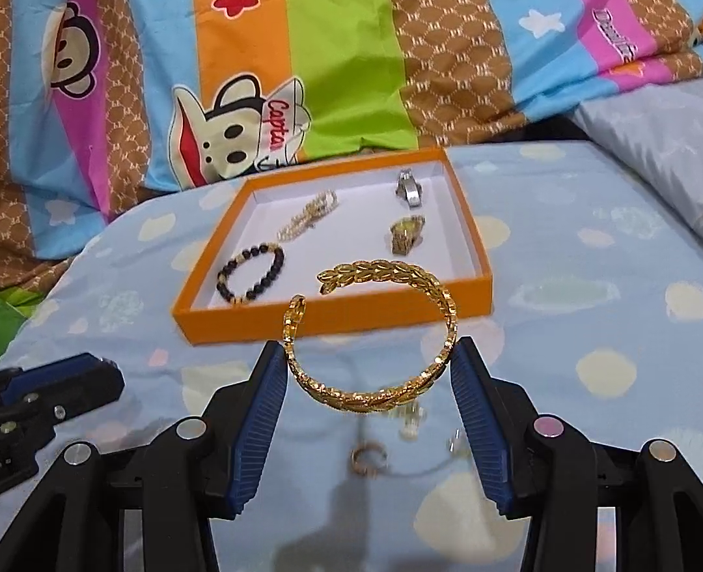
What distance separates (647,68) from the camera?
382 mm

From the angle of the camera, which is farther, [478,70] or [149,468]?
[478,70]

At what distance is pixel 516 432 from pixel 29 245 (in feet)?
2.342

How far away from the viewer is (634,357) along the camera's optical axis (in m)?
0.181

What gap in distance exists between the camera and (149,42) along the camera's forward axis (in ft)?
1.490

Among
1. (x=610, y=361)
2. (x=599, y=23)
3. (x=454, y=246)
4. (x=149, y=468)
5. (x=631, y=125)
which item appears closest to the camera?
(x=149, y=468)

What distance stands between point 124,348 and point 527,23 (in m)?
0.589

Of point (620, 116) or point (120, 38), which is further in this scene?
point (120, 38)

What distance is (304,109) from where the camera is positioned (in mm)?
498

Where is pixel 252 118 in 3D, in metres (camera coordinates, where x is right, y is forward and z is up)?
(-0.135, 0.498, 0.222)

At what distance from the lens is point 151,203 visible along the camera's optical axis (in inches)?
19.56

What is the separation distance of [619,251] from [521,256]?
0.252ft

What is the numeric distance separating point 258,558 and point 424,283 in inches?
5.73

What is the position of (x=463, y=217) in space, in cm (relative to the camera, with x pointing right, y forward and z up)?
(8.7, 30.0, 5.2)

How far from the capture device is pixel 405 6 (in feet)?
1.452

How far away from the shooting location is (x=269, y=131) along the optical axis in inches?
20.08

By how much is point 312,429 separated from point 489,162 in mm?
319

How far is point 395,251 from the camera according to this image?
11.95 inches

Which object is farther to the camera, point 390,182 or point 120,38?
point 120,38

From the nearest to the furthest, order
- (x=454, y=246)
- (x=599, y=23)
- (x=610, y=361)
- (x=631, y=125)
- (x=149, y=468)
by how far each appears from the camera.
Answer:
1. (x=149, y=468)
2. (x=610, y=361)
3. (x=454, y=246)
4. (x=631, y=125)
5. (x=599, y=23)

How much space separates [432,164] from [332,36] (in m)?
0.242

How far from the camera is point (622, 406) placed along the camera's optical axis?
0.164 m

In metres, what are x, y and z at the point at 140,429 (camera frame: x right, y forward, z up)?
(-0.135, 0.222, -0.094)
